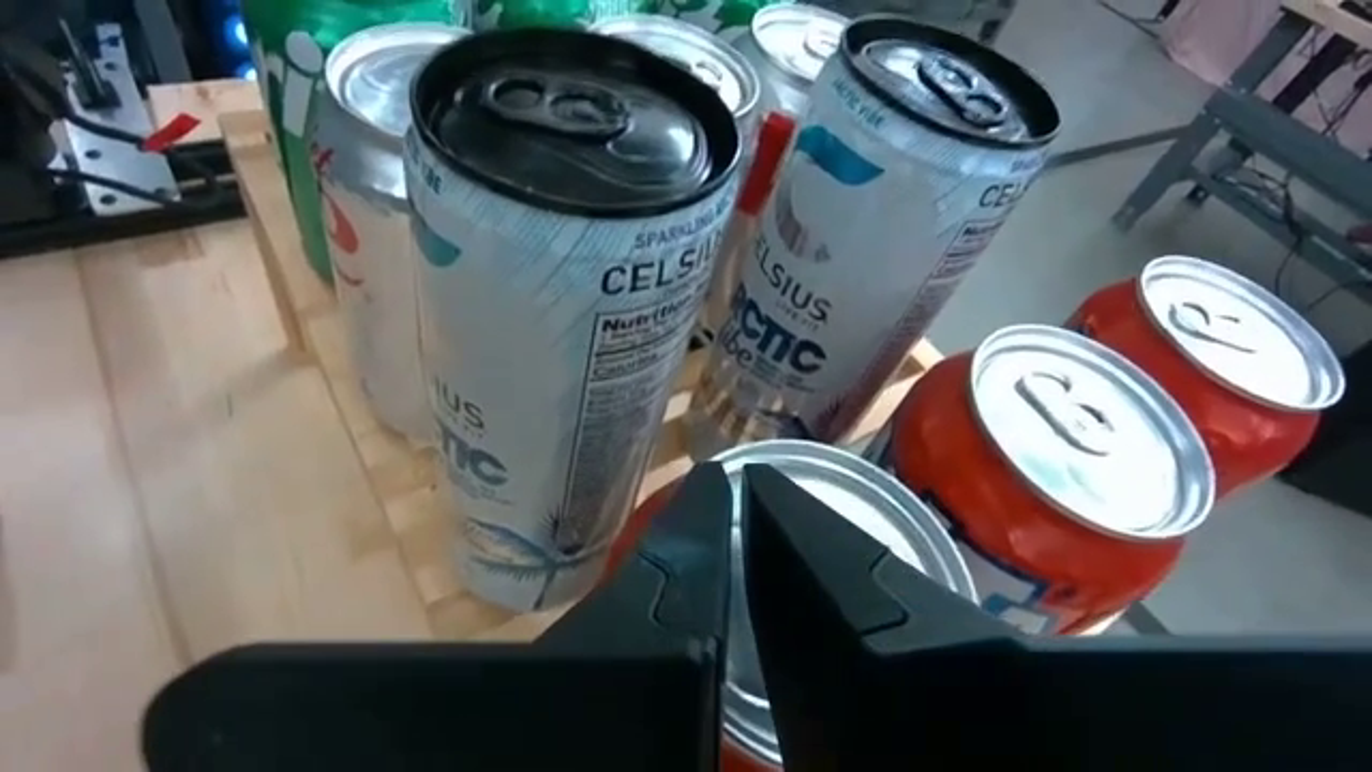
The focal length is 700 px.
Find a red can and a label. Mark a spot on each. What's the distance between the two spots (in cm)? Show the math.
Red can: pixel (1040, 440), depth ≈ 14.0 cm
Label: pixel (892, 200), depth ≈ 15.4 cm
Offset across the image ≈ 5.8 cm
Depth offset = 15.4 - 14.0 = 1.4 cm
Straight-line distance = √(offset across the image² + depth offset²) = √(5.8² + 1.4²) = 6.0 cm
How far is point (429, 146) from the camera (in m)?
0.10
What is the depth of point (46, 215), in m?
0.44
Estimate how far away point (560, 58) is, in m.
0.13
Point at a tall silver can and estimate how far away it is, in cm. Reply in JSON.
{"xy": [374, 63], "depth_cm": 17.0}
